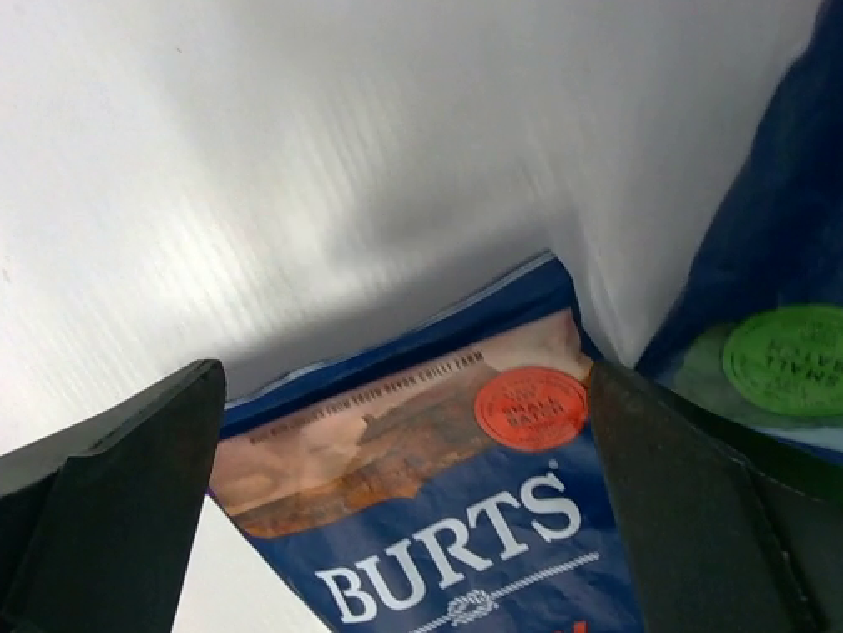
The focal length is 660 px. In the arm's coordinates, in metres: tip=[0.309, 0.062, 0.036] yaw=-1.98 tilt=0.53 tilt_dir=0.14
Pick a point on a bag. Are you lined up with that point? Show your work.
Bag: pixel (413, 478)
Where the gripper would land: (432, 324)
Error right in the image ≈ -0.002 m
Error up in the image ≈ -0.045 m
Image right, in the arm's axes = (cos(yaw), sin(yaw)) = (cos(-1.98), sin(-1.98)) = (-0.398, -0.917)
Image up, in the arm's axes = (-sin(yaw), cos(yaw)) = (0.917, -0.398)
Move = error right × image right + error up × image up = -0.002 × (-0.398, -0.917) + (-0.045) × (0.917, -0.398) = (-0.040, 0.020) m
Target = tip + move = (0.309, 0.062) + (-0.040, 0.020) = (0.269, 0.082) m
Length of the move = √((-0.040)² + 0.020²) = 0.045 m
Lined up (within 0.02 m)? 0.045 ≥ 0.02, so no
